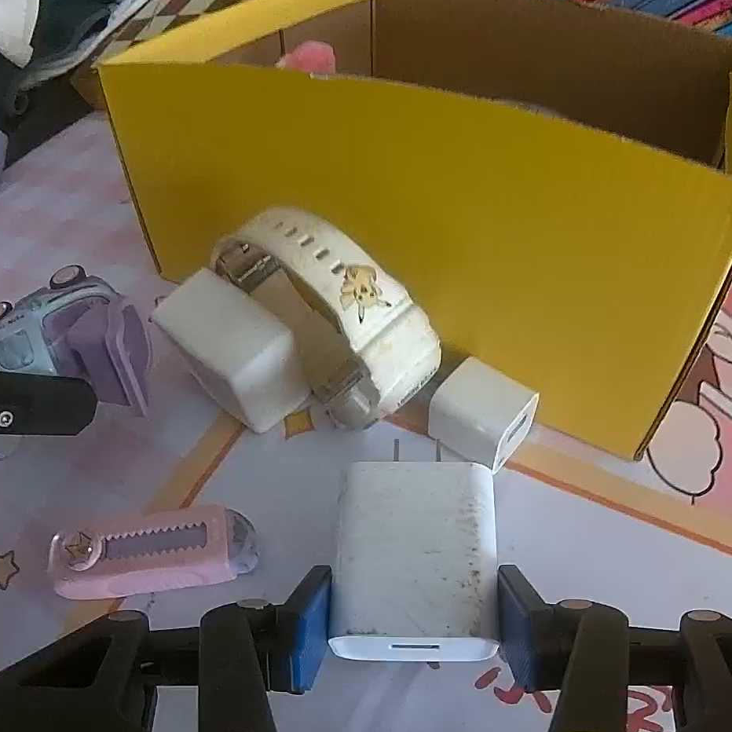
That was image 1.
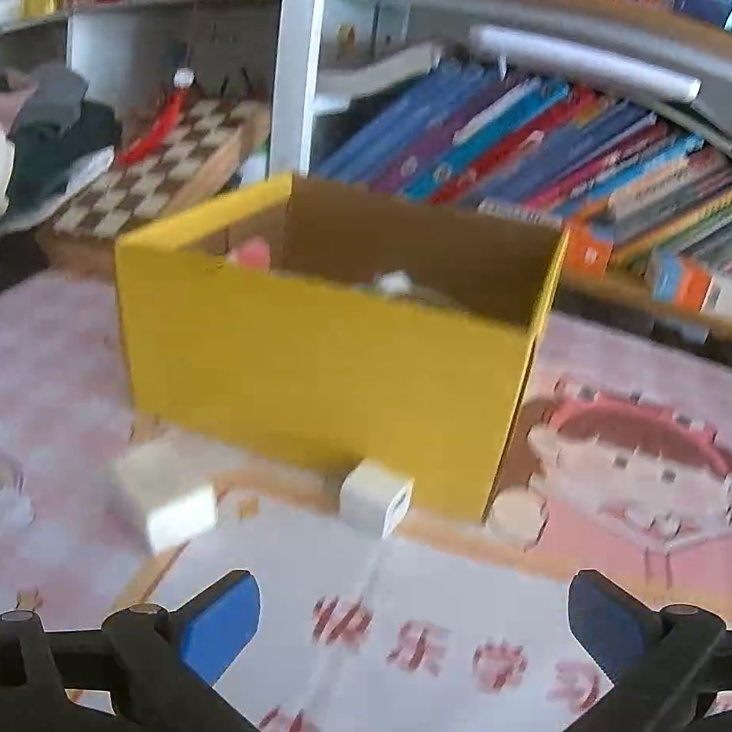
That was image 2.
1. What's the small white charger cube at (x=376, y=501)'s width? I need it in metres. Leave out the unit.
0.038
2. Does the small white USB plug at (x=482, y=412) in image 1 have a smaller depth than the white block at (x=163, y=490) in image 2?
Yes.
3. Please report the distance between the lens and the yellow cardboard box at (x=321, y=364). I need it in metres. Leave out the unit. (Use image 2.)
0.289
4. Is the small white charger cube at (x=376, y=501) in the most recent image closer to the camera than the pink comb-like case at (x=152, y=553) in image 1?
No.
